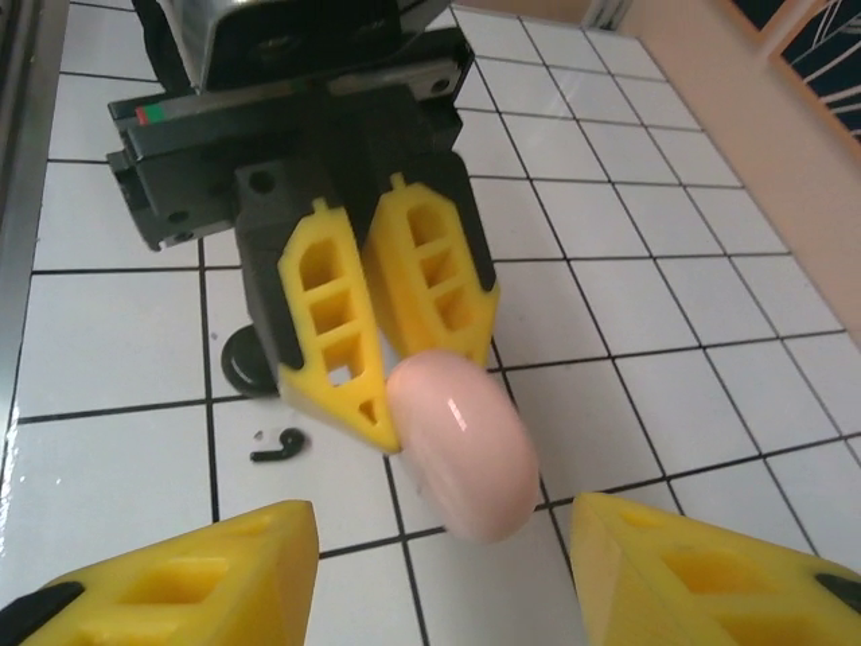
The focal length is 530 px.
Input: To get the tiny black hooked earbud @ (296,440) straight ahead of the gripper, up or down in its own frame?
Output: Move the gripper down.
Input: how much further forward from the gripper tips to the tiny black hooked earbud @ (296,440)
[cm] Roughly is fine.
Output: 18 centimetres ahead.
